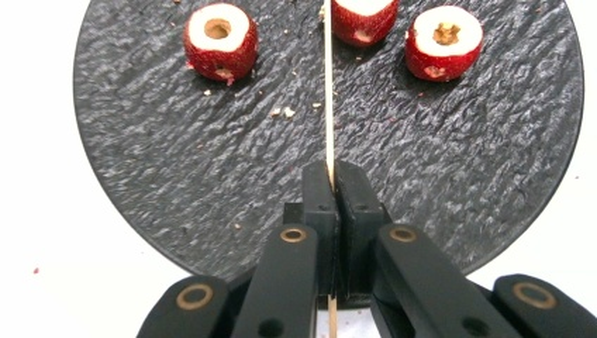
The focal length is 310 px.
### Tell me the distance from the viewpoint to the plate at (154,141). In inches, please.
4.8

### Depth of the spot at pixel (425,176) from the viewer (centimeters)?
12.1

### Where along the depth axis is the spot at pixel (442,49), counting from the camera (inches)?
4.7

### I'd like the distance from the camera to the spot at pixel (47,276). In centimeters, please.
12.5

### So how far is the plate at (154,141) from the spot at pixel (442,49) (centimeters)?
12.0

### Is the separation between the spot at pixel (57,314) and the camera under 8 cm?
Nope.

